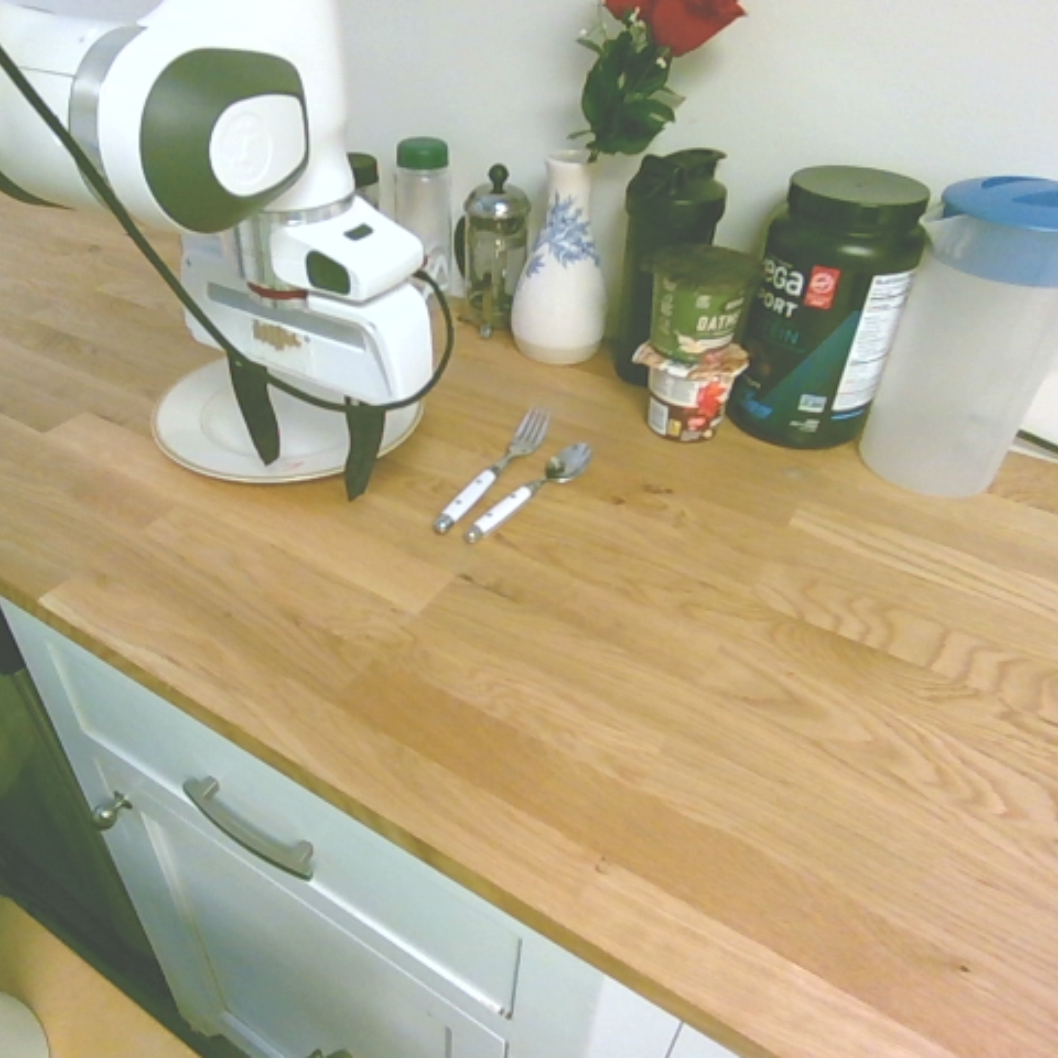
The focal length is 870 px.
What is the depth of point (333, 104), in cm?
49.1
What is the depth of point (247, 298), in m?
0.594
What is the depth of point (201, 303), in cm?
62.0
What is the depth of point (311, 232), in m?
0.515
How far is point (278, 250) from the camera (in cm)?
51.9
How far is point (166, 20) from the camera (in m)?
0.413
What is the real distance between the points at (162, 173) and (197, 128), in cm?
2.6
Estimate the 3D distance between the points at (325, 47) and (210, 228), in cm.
12.4
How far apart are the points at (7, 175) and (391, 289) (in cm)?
21.6
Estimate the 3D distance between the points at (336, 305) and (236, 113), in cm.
13.9
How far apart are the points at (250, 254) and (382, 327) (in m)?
0.092
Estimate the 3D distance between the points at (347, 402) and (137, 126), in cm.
23.5
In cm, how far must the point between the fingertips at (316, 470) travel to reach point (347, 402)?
9.5
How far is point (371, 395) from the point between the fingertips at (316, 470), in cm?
11.4
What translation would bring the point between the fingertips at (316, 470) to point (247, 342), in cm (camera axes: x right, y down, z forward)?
-3.9, -8.6, -6.6
